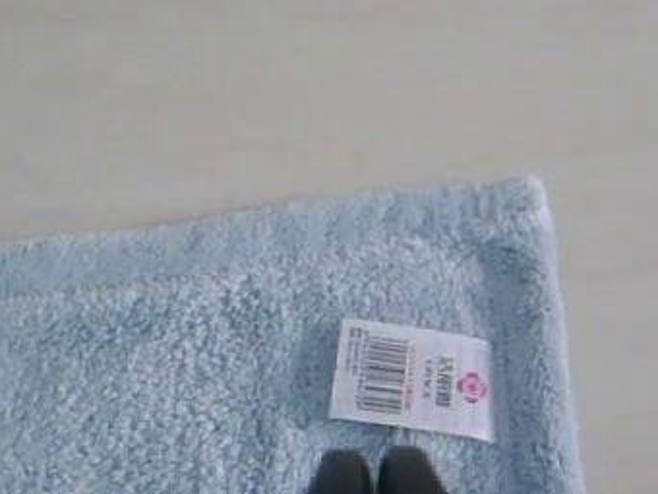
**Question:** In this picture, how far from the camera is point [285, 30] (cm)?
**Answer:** About 33.3 cm.

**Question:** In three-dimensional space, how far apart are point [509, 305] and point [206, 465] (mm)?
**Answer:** About 101 mm.

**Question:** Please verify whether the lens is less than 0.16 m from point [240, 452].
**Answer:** Nope.

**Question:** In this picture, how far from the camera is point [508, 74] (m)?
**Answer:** About 0.322 m.

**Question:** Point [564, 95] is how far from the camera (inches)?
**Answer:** About 12.5 in.

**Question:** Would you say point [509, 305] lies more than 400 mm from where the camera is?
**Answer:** Nope.

